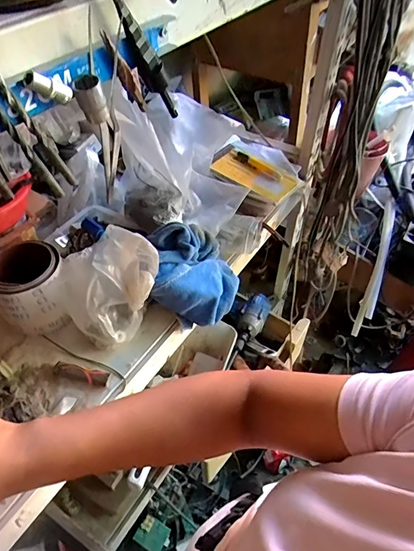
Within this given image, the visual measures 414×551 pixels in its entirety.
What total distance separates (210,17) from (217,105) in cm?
91.2

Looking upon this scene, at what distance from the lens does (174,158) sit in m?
0.609

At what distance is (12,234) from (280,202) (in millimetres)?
445

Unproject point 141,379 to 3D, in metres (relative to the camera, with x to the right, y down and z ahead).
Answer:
(-0.093, 0.147, 0.545)

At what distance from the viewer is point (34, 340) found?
1.843ft

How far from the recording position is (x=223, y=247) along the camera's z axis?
2.195 feet

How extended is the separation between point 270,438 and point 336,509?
11.0 cm

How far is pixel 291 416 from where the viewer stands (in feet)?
1.097

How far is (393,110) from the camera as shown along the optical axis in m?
1.185

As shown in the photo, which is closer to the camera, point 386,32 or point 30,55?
point 30,55

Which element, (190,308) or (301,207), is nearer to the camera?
(190,308)

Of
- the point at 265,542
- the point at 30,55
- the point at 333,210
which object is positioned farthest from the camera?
the point at 333,210

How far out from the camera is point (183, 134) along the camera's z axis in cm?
61.2

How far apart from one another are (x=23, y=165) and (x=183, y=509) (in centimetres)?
112.7

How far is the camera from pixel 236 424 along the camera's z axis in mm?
356

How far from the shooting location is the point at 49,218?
0.708 m

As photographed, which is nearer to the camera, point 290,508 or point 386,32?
point 290,508

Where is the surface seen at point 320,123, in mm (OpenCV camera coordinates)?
(219, -292, 745)

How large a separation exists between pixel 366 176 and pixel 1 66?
1050mm

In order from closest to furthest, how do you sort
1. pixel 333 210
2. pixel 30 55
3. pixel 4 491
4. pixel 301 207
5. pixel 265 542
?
pixel 30 55 < pixel 265 542 < pixel 4 491 < pixel 333 210 < pixel 301 207

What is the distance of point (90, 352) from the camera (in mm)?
546

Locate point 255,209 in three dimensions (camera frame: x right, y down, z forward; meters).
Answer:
(0.090, -0.123, 0.719)

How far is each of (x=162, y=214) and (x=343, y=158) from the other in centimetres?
34.2
